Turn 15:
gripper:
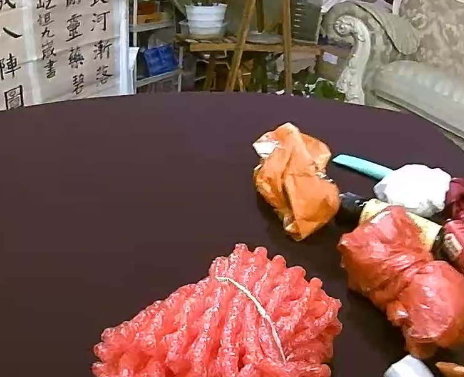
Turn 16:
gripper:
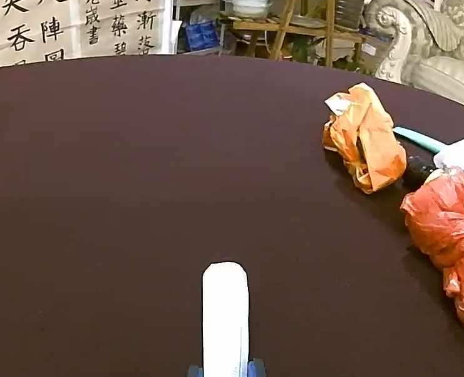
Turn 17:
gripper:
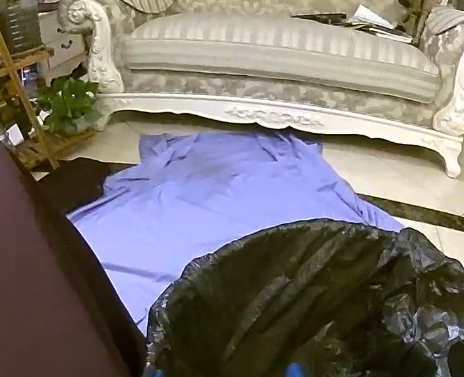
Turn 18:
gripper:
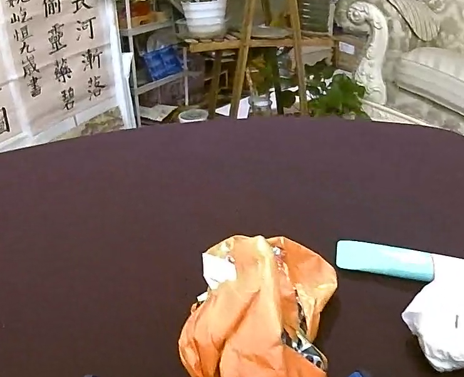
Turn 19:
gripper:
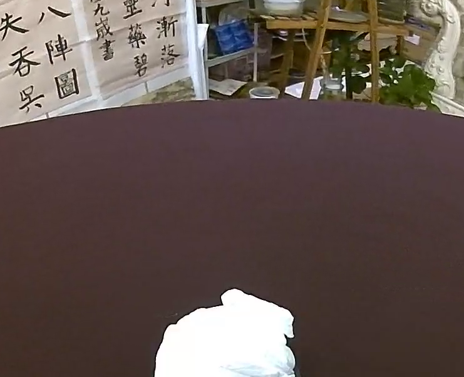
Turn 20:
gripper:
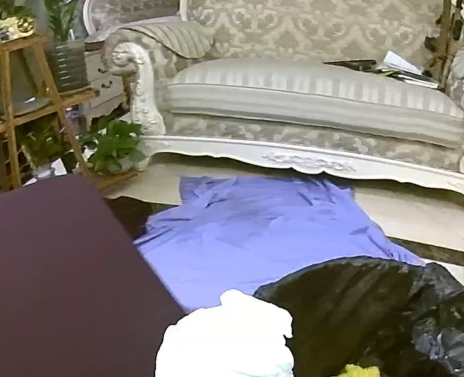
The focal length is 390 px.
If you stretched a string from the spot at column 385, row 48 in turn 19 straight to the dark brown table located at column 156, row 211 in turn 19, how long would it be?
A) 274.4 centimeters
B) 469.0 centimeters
A

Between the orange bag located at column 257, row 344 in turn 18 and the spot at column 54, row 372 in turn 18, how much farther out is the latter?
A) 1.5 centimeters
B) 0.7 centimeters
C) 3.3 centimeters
C

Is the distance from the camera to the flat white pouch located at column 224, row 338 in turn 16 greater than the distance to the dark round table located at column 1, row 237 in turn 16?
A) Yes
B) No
B

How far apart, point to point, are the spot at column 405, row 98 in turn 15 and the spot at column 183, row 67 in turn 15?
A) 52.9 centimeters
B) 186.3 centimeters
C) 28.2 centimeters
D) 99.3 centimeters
D

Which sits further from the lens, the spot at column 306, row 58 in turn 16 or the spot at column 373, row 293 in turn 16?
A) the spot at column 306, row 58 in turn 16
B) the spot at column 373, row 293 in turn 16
A

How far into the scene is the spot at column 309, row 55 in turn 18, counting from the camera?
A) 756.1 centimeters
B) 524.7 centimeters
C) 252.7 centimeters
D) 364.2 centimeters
C

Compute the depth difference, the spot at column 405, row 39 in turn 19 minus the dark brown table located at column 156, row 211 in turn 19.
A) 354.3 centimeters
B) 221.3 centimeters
B

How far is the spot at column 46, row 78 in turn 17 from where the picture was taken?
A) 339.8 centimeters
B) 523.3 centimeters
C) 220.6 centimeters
C

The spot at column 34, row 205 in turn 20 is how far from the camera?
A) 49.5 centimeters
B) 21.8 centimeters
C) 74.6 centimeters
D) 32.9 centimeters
D

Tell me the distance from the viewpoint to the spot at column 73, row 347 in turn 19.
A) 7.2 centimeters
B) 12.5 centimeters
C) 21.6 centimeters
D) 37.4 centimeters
B

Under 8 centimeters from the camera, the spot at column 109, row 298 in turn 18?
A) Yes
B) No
B

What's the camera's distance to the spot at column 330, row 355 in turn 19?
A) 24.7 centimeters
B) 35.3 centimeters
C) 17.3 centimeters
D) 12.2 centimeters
D

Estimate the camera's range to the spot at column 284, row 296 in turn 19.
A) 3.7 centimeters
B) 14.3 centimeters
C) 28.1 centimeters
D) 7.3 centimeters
B

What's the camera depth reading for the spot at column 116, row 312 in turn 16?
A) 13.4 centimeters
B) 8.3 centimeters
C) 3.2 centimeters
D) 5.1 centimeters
A

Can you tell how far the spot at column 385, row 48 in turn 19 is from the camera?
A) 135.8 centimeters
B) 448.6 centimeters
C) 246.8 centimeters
C

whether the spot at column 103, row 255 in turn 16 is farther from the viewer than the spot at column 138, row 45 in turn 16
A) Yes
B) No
B

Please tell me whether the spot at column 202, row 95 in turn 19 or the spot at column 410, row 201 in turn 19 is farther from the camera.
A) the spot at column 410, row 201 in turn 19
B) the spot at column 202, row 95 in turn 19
B

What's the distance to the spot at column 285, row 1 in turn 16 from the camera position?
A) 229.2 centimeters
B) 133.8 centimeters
B

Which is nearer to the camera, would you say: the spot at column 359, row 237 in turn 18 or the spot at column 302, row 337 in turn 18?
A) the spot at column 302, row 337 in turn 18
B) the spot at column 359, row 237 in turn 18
A

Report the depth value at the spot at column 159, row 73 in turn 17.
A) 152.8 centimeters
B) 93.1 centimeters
A

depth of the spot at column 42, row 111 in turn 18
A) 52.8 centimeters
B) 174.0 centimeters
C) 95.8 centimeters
C

